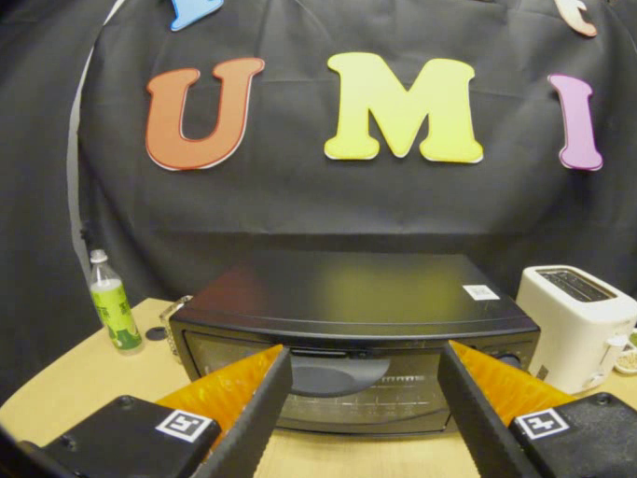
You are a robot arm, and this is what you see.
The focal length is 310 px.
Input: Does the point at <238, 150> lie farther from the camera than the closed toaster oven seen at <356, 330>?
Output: yes
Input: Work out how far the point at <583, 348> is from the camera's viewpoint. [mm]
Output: 232 mm
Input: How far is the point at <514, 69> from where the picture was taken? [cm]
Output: 53.7 cm
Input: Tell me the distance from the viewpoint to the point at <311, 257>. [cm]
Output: 39.9 cm
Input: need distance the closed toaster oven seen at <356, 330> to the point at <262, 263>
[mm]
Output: 192 mm
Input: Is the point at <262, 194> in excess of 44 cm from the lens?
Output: yes
